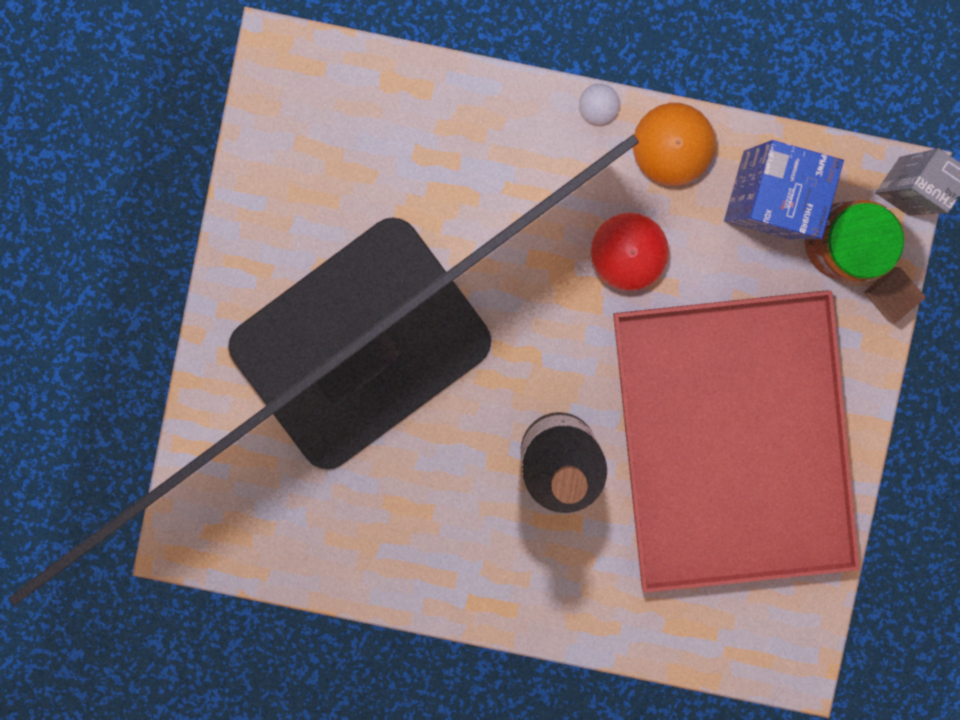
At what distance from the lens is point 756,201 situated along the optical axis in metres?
1.820

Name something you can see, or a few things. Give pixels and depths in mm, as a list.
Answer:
- monitor [332, 324]: 2035 mm
- box [922, 183]: 1851 mm

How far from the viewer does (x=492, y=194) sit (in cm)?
203.6

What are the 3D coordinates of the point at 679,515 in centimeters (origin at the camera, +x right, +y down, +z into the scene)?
(19.6, 15.3, 204.9)

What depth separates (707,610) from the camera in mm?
2057

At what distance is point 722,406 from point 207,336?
51.0 centimetres

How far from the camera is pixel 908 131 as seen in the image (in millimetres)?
2877

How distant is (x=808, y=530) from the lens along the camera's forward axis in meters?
2.049

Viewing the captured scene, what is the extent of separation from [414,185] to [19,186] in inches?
40.68

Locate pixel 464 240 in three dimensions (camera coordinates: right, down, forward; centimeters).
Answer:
(-1.5, -11.7, 203.9)

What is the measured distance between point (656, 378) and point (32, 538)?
3.969 ft

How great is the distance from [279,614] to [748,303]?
44.00 inches

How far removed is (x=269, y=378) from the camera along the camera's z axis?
203.8 centimetres

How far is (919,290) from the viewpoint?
2.000 meters

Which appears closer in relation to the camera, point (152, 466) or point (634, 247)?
point (634, 247)

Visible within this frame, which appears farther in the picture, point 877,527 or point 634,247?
point 877,527

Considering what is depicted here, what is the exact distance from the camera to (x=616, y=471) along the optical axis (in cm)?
205.0
